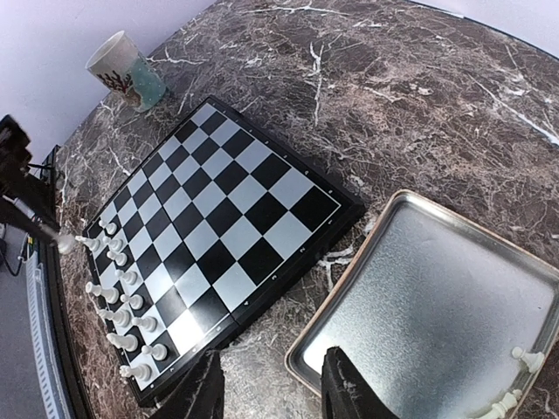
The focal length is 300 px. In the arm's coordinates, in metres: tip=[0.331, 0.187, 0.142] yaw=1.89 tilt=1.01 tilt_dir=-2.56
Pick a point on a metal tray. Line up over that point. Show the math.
Metal tray: pixel (430, 309)
Where the gripper would land: (341, 359)
Gap right in the image ~ 0.069 m
Gap up in the image ~ 0.029 m
Image right, in the arm's axes = (cos(yaw), sin(yaw)) = (cos(1.89), sin(1.89)) = (-0.314, 0.949)
Image up, in the arm's axes = (-sin(yaw), cos(yaw)) = (-0.949, -0.314)
Move = gap right * image right + gap up * image up = 0.069 * (-0.314, 0.949) + 0.029 * (-0.949, -0.314) = (-0.049, 0.056) m
Goal = tip + move = (0.331, 0.187) + (-0.049, 0.056) = (0.282, 0.243) m
Distance to move = sqrt((-0.049)**2 + 0.056**2) = 0.074 m
Lined up before the move (within 0.02 m)? 0.074 >= 0.02, so no
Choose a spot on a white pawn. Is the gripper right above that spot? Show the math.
White pawn: pixel (109, 294)
Where the gripper would land: (341, 359)
Gap right in the image ~ -0.243 m
Gap up in the image ~ 0.060 m
Image right, in the arm's axes = (cos(yaw), sin(yaw)) = (cos(1.89), sin(1.89)) = (-0.314, 0.949)
Image up, in the arm's axes = (-sin(yaw), cos(yaw)) = (-0.949, -0.314)
Move = gap right * image right + gap up * image up = -0.243 * (-0.314, 0.949) + 0.060 * (-0.949, -0.314) = (0.019, -0.249) m
Goal = tip + move = (0.331, 0.187) + (0.019, -0.249) = (0.350, -0.062) m
Distance to move = sqrt(0.019**2 + (-0.249)**2) = 0.250 m
Lined up (within 0.02 m)? 0.250 >= 0.02, so no
